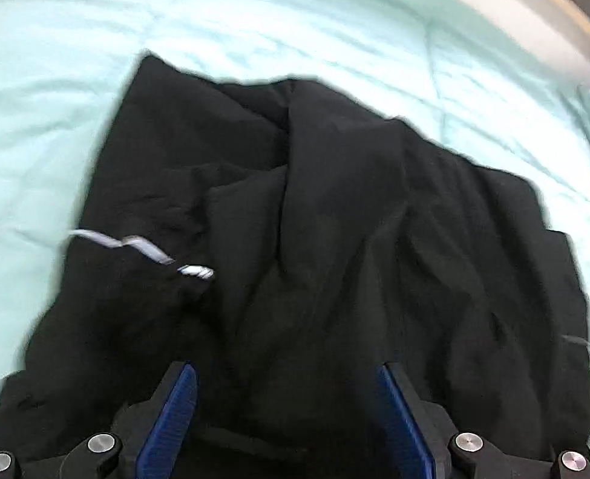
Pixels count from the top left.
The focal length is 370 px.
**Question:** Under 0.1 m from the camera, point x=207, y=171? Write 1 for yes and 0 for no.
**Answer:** 0

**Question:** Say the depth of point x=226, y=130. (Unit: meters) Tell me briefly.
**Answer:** Point x=226, y=130 is at a depth of 0.258 m.

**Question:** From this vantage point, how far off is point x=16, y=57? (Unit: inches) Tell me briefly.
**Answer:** Point x=16, y=57 is at a depth of 10.0 in.

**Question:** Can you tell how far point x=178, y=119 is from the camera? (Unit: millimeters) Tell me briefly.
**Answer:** The camera sees point x=178, y=119 at a depth of 246 mm.

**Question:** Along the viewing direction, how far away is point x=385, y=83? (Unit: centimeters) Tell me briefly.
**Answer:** Relative to the camera, point x=385, y=83 sits at a depth of 42.3 cm.

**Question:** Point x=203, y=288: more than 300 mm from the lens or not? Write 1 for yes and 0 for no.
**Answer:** 0

